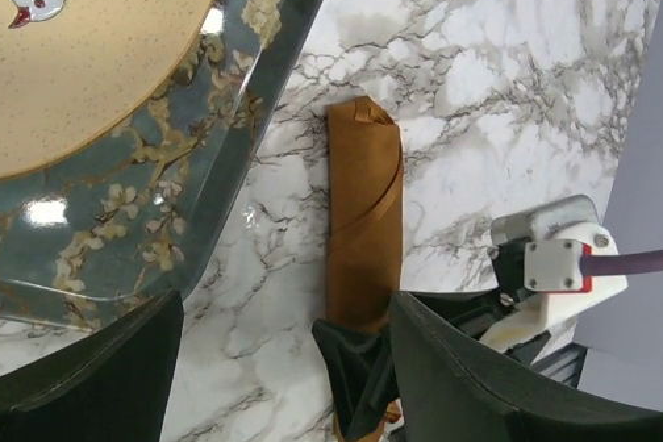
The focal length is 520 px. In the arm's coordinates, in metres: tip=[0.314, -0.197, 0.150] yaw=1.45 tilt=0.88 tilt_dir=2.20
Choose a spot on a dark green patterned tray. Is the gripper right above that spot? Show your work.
Dark green patterned tray: at (70, 242)
Going straight down, the gripper lands at: (110, 214)
Offset right in the picture ≈ -0.019 m
Offset up in the picture ≈ -0.010 m
Picture right, in the arm's axes = (cos(yaw), sin(yaw)) = (cos(1.45), sin(1.45)) = (0.121, 0.993)
Picture up, in the arm's axes = (-sin(yaw), cos(yaw)) = (-0.993, 0.121)
Move = offset right × picture right + offset up × picture up = -0.019 × (0.121, 0.993) + (-0.010) × (-0.993, 0.121) = (0.008, -0.020) m
Target = tip + move = (0.314, -0.197) + (0.008, -0.020) = (0.322, -0.217) m
Distance to move = √(0.008² + (-0.020)²) = 0.022 m
Lined up (within 0.02 m)? 0.022 ≥ 0.02, so no
